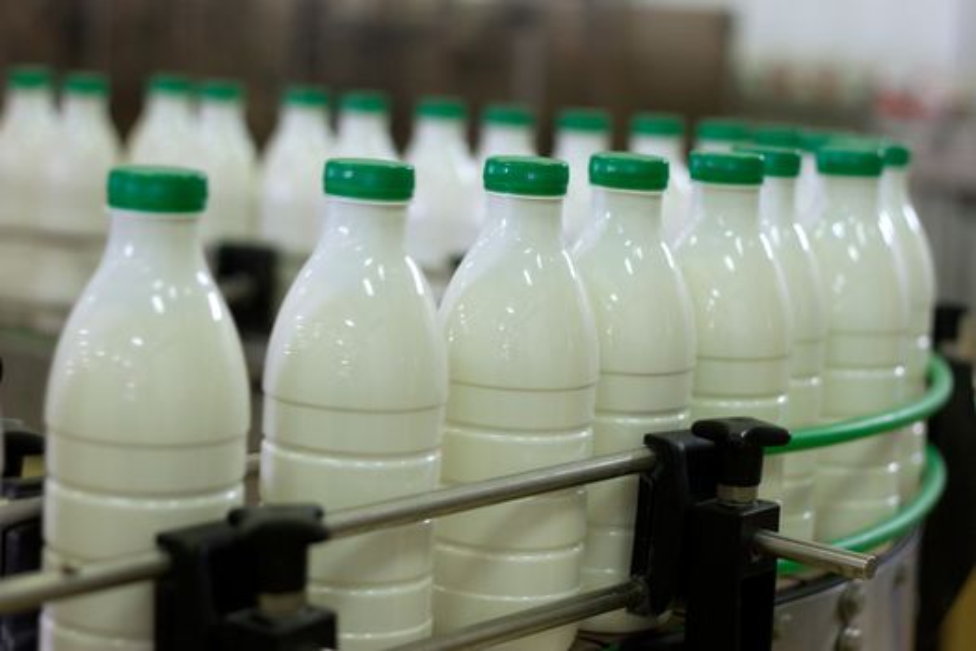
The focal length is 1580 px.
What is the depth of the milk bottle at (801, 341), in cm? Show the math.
Endpoints: (762, 146), (811, 538)
True size ≈ 33.9 cm
Size in the image = √((811 − 762)² + (538 − 146)²) = 395 px
Distance = focal length × true size / size in the image = 1580 × 33.9 / 395 = 135.6 cm
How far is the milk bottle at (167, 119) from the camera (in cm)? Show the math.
Endpoints: (162, 72), (162, 164)
True size ≈ 13.9 cm
Size in the image = 164 − 72 = 92 px
Distance = focal length × true size / size in the image = 1580 × 13.9 / 92 = 238.7 cm
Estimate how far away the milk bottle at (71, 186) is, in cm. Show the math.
Endpoints: (101, 73), (50, 330)
True size ≈ 37.5 cm
Size in the image = √((101 − 50)² + (330 − 73)²) = 262 px
Distance = focal length × true size / size in the image = 1580 × 37.5 / 262 = 226.1 cm
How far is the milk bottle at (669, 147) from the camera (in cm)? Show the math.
Endpoints: (660, 112), (669, 240)
True size ≈ 17.3 cm
Size in the image = √((669 − 660)² + (240 − 112)²) = 128 px
Distance = focal length × true size / size in the image = 1580 × 17.3 / 128 = 213.5 cm
